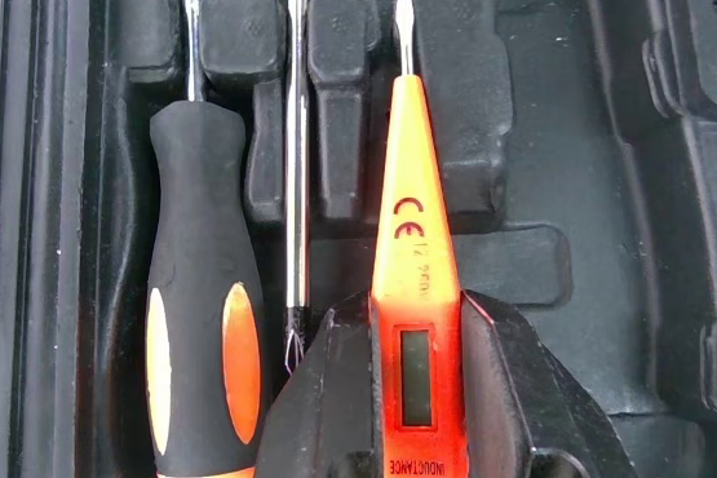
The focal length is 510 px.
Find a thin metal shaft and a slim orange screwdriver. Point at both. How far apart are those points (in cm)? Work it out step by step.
Thin metal shaft: pixel (191, 80), depth ≈ 10.8 cm
Slim orange screwdriver: pixel (416, 290), depth ≈ 9.2 cm
Difference in the image plane ≈ 6.4 cm
Depth difference = 10.8 − 9.2 = 1.6 cm
Total distance = √(difference in the image plane² + depth difference²) = √(6.4² + 1.6²) = 6.6 cm
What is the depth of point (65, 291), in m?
0.094
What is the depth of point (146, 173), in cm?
10.5
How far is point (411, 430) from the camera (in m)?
0.088
